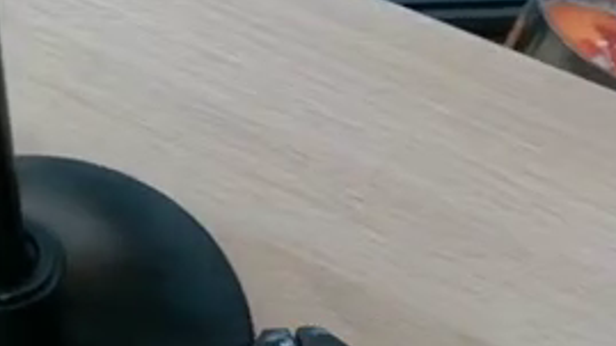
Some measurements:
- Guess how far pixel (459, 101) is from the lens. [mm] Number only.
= 165
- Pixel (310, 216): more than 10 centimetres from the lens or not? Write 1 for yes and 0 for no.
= 1
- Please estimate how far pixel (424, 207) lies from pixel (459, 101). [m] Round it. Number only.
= 0.03
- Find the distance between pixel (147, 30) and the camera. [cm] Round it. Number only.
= 16
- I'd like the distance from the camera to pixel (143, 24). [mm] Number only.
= 159
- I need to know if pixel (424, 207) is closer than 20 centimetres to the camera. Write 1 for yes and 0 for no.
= 1
